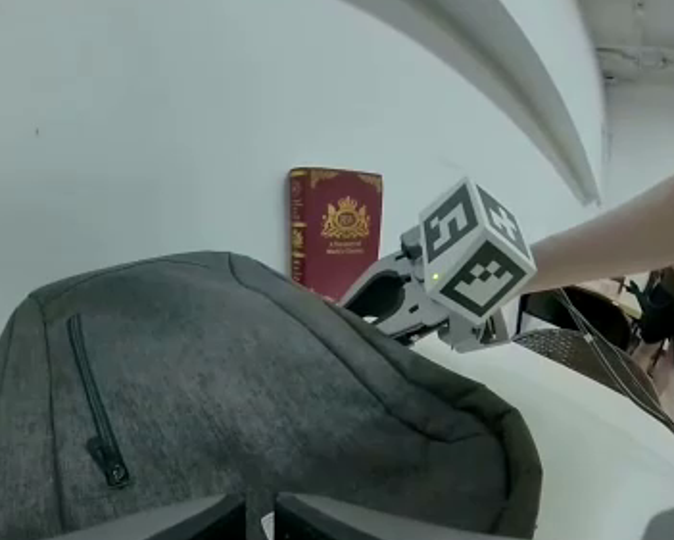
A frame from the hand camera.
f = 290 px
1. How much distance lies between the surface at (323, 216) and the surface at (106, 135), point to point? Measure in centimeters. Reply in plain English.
The surface at (106, 135) lies at a distance from the surface at (323, 216) of about 32.6 centimetres.
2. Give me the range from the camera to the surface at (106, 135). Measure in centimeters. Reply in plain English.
The depth of the surface at (106, 135) is 29.0 centimetres.
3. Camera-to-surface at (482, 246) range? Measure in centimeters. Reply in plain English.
Judging by eye, the surface at (482, 246) is 20.9 centimetres from the camera.
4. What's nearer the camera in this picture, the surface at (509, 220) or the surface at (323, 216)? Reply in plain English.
Measured from the camera, the closer of the surface at (509, 220) and the surface at (323, 216) is the surface at (509, 220).
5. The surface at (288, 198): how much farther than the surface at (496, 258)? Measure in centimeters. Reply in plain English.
Taking the surface at (496, 258) as the reference, the surface at (288, 198) is farther away by 27.4 centimetres.
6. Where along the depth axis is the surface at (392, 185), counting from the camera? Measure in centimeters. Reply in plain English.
Judging by eye, the surface at (392, 185) is 66.1 centimetres from the camera.
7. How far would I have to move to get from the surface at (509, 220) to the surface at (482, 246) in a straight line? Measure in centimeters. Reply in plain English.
The surface at (509, 220) and the surface at (482, 246) are 6.0 centimetres apart.
